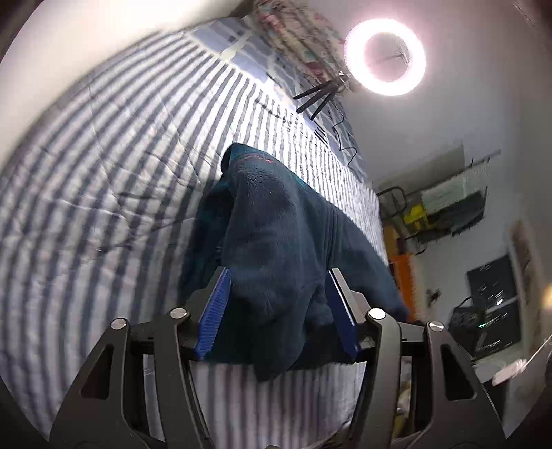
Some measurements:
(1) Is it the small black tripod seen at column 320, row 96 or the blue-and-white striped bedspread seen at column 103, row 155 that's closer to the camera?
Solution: The blue-and-white striped bedspread.
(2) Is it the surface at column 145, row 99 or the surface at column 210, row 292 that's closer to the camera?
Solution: The surface at column 210, row 292.
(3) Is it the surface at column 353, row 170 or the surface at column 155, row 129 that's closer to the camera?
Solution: The surface at column 155, row 129.
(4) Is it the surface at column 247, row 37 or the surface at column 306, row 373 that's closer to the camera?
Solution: The surface at column 306, row 373.
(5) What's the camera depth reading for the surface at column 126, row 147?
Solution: Around 18.0 centimeters.
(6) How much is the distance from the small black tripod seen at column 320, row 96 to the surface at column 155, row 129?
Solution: Around 54.3 centimeters.
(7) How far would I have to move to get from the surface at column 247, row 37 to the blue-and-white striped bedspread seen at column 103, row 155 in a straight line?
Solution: Around 81.9 centimeters.
